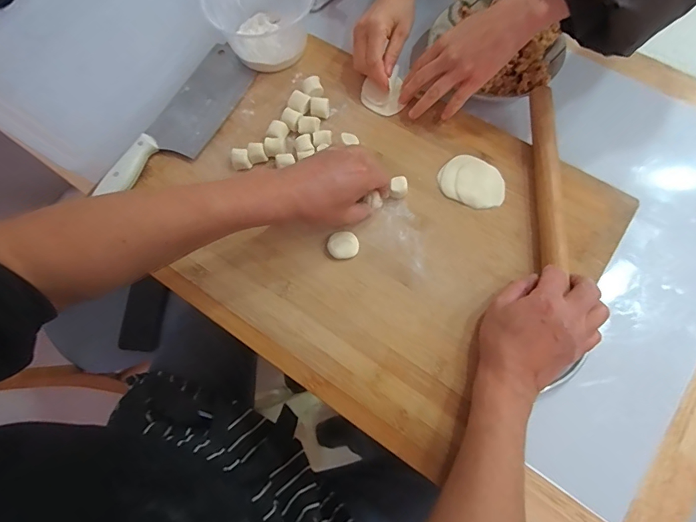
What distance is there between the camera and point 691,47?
151.6 centimetres

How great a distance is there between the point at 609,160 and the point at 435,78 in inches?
10.01

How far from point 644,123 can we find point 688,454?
0.40 m

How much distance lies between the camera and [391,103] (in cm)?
53.3

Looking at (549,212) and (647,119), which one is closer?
(549,212)

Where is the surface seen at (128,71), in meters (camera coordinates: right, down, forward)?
(-0.285, -0.246, 0.541)

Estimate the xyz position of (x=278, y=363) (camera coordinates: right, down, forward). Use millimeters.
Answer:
(-76, 111, 453)

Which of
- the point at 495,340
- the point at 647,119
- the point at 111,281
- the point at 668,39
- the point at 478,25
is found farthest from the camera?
the point at 668,39

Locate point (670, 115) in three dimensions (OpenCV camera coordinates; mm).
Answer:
(420, -190, 543)

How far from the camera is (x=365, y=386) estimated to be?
0.43m

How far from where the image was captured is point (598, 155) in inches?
21.26

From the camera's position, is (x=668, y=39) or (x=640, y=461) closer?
(x=640, y=461)

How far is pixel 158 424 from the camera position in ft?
1.76

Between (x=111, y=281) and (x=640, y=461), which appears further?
(x=640, y=461)

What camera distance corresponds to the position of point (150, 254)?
36.2cm

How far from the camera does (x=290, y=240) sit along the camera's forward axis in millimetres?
487

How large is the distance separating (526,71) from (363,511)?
61.5cm

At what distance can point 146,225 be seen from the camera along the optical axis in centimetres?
34.8

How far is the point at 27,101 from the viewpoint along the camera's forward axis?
20.85 inches

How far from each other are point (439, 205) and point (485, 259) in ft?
0.27

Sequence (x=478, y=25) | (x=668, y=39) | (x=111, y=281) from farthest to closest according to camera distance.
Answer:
(x=668, y=39) → (x=478, y=25) → (x=111, y=281)

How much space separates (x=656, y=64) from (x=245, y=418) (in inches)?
28.77

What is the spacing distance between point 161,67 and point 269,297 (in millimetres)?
343
